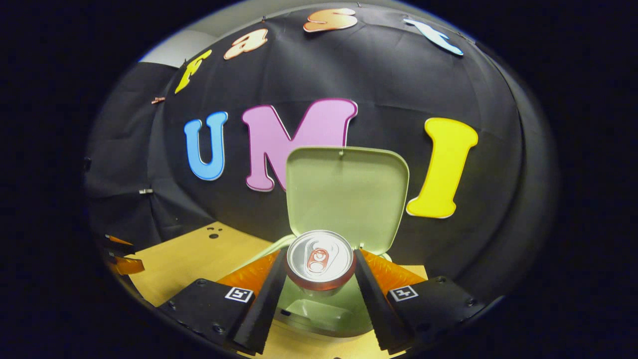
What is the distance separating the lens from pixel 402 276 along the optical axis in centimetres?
8.3

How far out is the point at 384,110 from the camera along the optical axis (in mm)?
315

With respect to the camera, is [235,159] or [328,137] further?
[235,159]

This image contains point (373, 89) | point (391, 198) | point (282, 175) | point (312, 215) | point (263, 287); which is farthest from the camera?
point (282, 175)

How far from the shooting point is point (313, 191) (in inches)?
10.29

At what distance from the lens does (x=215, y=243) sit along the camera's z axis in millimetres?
616

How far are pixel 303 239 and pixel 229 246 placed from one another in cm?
69.0

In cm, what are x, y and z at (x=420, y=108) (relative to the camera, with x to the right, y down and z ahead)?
(24.2, -20.7, 28.3)

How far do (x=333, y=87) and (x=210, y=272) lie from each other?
0.817 m

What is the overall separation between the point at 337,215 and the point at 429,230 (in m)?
0.347

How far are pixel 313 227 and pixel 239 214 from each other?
47.7 cm

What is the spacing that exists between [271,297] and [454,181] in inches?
18.11

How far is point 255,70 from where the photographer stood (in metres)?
0.366

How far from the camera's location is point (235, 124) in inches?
17.55

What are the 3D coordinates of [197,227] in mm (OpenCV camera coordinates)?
(-762, 294, 748)

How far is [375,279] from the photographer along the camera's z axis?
0.282ft

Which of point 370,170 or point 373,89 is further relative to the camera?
point 373,89

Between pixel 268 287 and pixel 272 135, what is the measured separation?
424mm

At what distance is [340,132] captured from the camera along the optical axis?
36.3 centimetres

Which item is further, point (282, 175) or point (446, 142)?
point (282, 175)

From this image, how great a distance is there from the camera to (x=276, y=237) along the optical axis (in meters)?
0.616

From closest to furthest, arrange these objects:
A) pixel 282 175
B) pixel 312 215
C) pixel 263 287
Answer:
1. pixel 263 287
2. pixel 312 215
3. pixel 282 175

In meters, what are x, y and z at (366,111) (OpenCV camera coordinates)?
(0.110, -0.197, 0.330)
